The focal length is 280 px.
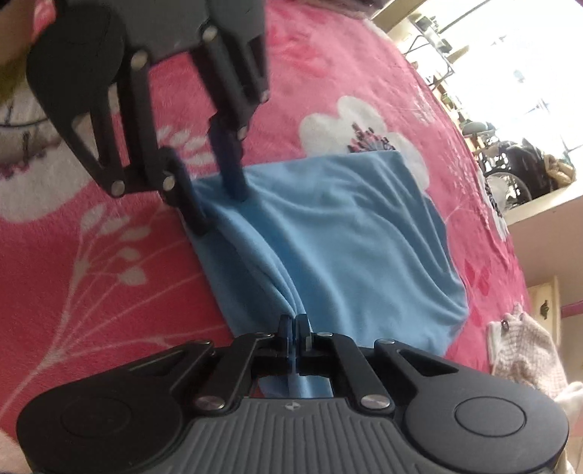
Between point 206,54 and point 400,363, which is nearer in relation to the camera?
point 400,363

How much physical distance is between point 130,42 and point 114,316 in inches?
5.58

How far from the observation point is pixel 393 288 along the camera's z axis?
233 mm

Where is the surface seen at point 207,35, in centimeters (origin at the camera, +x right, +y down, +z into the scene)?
(-4.1, -9.9, 10.8)

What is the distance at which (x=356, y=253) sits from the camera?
0.225 metres

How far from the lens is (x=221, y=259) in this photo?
16.9cm

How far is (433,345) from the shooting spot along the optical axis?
0.229m

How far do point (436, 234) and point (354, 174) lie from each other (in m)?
0.122

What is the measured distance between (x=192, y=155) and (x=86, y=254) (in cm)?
10.4

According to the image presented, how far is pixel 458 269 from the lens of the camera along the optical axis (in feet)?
1.252

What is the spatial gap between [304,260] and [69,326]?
0.151 metres

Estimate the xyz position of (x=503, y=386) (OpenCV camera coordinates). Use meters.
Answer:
(0.053, 0.036, 0.048)

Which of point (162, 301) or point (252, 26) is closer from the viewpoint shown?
point (252, 26)

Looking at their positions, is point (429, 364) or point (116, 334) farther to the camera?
point (116, 334)

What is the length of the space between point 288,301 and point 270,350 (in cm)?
5.3

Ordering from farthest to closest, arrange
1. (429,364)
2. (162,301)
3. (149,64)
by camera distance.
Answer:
(162,301), (149,64), (429,364)

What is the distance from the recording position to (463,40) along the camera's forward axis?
1435 mm

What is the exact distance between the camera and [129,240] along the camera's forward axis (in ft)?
0.502

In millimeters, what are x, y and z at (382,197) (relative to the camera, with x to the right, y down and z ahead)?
(88, -39, 264)

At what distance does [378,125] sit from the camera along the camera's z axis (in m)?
0.368

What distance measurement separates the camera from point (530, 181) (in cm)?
139.0

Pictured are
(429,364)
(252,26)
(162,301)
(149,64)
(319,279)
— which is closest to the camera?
(429,364)

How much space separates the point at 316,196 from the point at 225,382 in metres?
0.182
